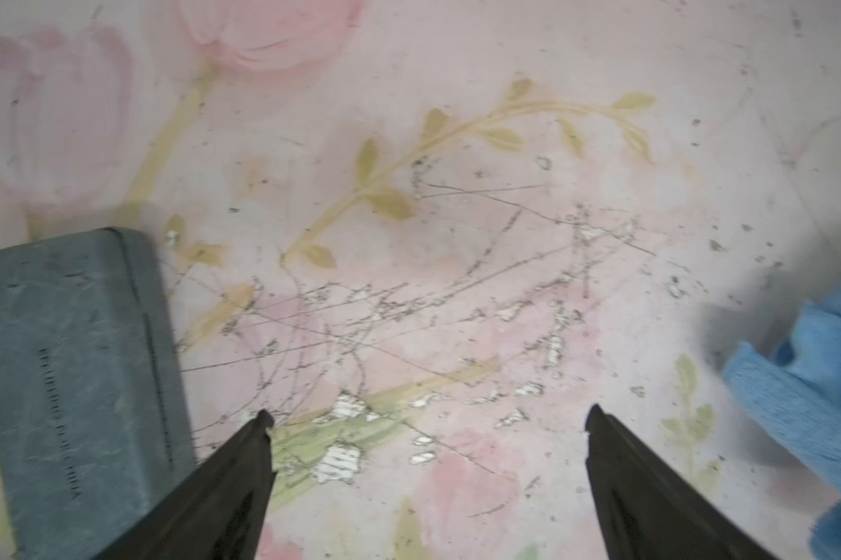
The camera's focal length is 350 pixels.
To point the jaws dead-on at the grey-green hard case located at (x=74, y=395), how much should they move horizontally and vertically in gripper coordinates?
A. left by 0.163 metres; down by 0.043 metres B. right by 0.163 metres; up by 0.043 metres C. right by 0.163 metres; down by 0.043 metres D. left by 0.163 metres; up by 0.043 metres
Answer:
A
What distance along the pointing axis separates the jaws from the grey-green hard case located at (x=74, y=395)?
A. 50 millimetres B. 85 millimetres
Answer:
A
